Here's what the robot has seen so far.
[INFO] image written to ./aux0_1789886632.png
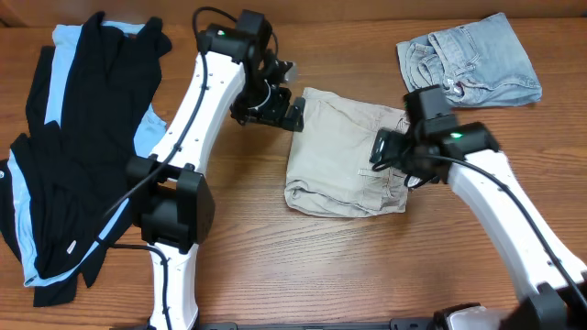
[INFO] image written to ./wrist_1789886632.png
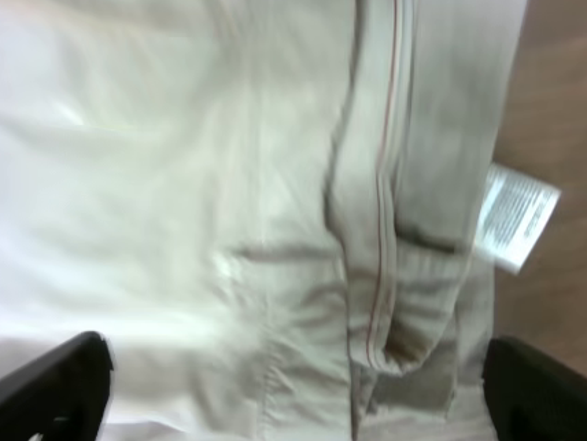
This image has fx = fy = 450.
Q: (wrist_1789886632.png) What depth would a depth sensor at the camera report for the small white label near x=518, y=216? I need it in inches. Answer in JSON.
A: {"answer_in": 8.0}
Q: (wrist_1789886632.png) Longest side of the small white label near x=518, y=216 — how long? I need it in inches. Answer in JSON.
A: {"answer_in": 1.6}
